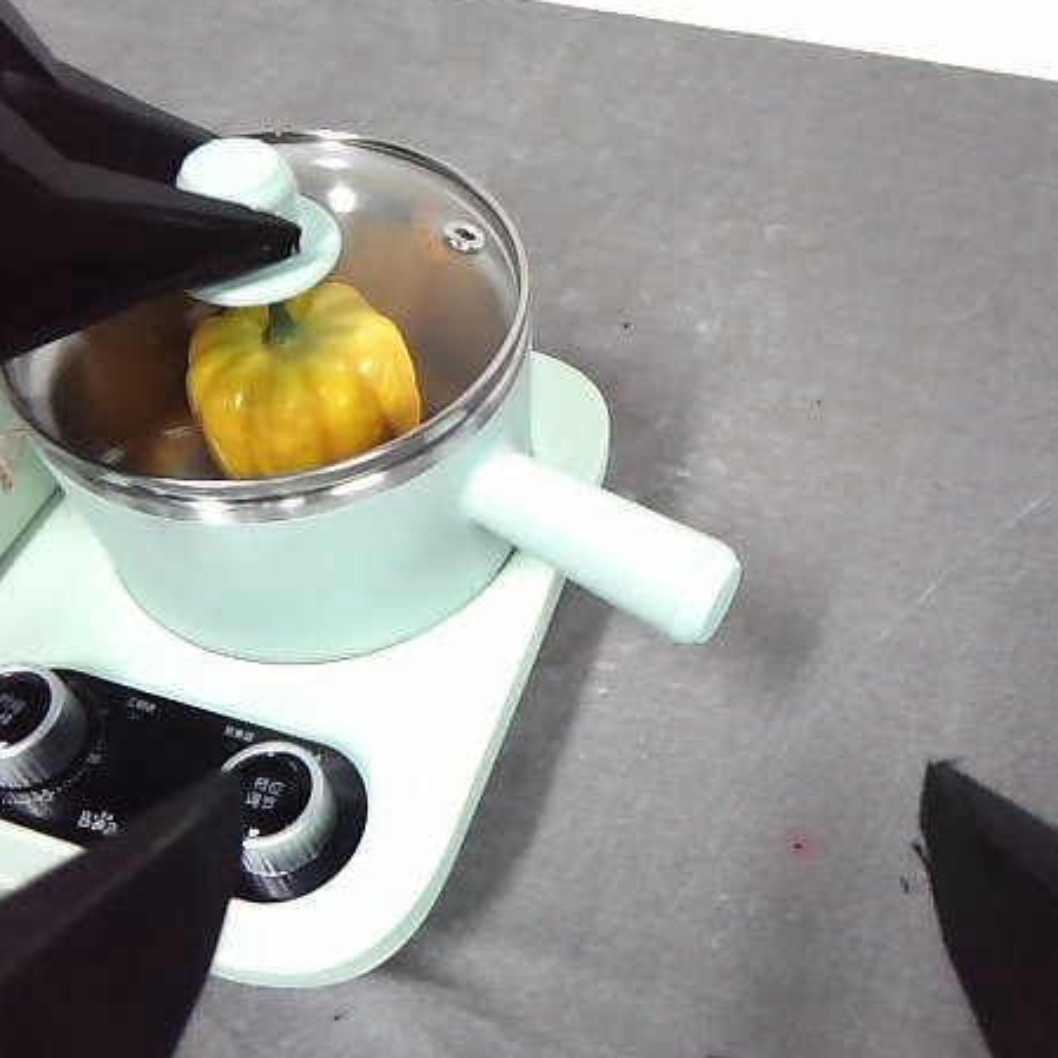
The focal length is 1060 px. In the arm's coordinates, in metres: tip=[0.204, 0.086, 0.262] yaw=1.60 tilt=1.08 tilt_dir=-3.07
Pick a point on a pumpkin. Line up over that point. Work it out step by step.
Pumpkin: at (298, 378)
Spot straight below the gripper: below the picture
Error right in the picture ≈ -0.105 m
Error up in the picture ≈ 0.220 m
Picture right, in the arm's axes = (cos(yaw), sin(yaw)) = (cos(1.60), sin(1.60)) = (-0.029, 1.000)
Picture up, in the arm's axes = (-sin(yaw), cos(yaw)) = (-1.000, -0.029)
Move = error right × picture right + error up × picture up = -0.105 × (-0.029, 1.000) + 0.220 × (-1.000, -0.029) = (-0.217, -0.111) m
New position = tip + move = (0.204, 0.086) + (-0.217, -0.111) = (-0.013, -0.025) m
Distance to move = √((-0.217)² + (-0.111)²) = 0.244 m
Already lined up (within 0.02 m)? 0.244 ≥ 0.02, so no
